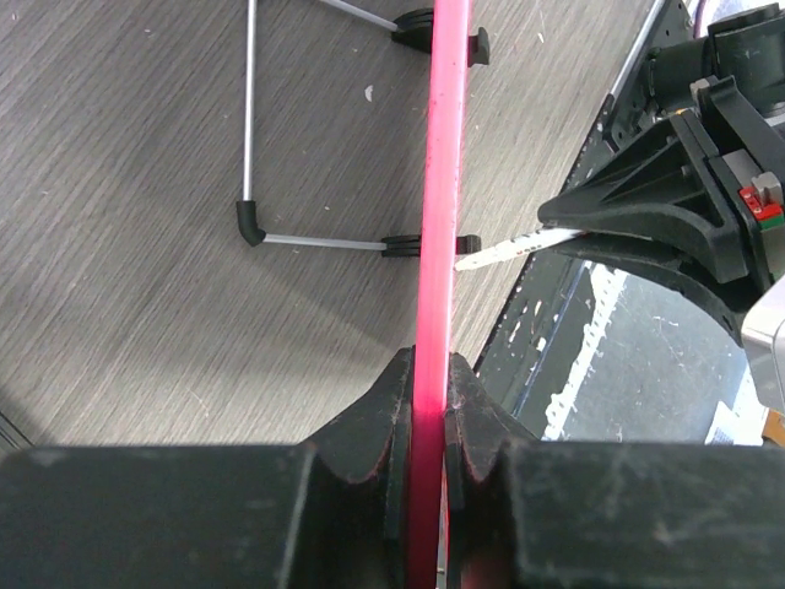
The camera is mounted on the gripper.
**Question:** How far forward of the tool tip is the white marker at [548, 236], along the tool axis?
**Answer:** About 12.2 cm

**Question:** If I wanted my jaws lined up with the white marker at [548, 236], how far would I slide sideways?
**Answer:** 6.2 cm to the right

